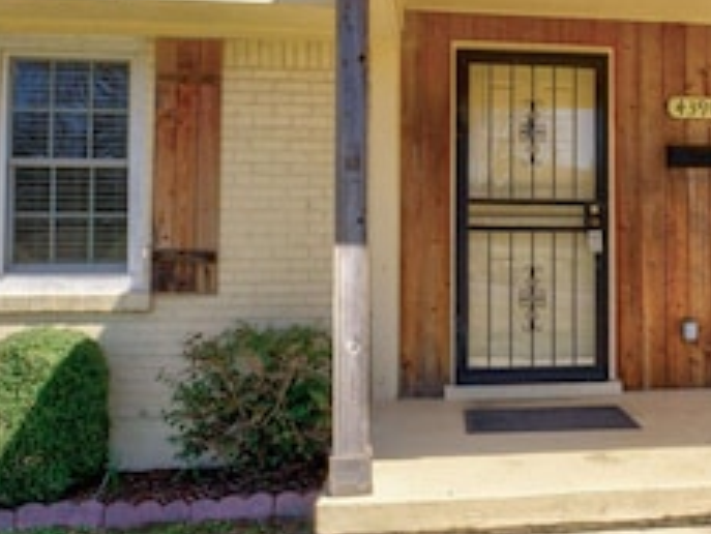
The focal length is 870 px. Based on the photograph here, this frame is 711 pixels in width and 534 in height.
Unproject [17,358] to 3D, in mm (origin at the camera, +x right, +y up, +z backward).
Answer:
(-1763, -485, -5337)

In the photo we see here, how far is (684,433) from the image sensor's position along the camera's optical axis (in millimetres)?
4448

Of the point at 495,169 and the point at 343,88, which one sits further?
the point at 495,169

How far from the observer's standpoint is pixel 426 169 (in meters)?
5.68

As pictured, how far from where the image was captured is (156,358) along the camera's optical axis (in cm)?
565

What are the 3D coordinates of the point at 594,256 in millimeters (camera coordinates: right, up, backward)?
(1636, 72, -5689)

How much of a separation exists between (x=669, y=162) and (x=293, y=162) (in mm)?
2476

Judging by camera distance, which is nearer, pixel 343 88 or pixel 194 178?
pixel 343 88

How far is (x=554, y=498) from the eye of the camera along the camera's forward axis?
356 centimetres

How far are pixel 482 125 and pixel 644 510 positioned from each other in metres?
3.00

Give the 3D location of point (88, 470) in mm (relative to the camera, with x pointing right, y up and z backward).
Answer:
(-1401, -1118, -5362)

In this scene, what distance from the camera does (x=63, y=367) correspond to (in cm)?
532

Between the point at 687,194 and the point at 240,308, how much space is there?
3013 mm

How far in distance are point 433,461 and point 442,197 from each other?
205 cm

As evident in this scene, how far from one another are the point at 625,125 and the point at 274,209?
7.74 ft

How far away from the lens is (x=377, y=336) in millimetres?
5640

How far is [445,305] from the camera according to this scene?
18.8 ft

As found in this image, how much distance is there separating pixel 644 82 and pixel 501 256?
5.07ft

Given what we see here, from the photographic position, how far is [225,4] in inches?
201

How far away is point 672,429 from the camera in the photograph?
4538 mm
